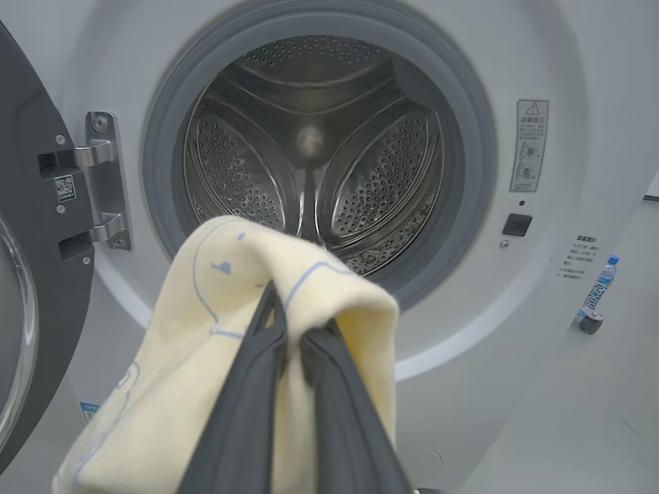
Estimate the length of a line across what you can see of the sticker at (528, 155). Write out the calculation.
Real size ≈ 7.8 cm
Endpoints: (525, 191), (533, 100)
Size in the image = sqrt((533 - 525)^2 + (191 - 100)^2) = 91 px
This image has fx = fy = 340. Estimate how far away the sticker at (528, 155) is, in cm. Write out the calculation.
Depth = focal length * real size / size in the image = 340 * 7.8 / 91 = 29.1 cm
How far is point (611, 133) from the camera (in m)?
0.260
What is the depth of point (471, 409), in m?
0.423
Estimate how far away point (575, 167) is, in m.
0.280
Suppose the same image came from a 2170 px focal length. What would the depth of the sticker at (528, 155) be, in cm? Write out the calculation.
Depth = focal length * real size / size in the image = 2170 * 7.8 / 91 = 186.0 cm
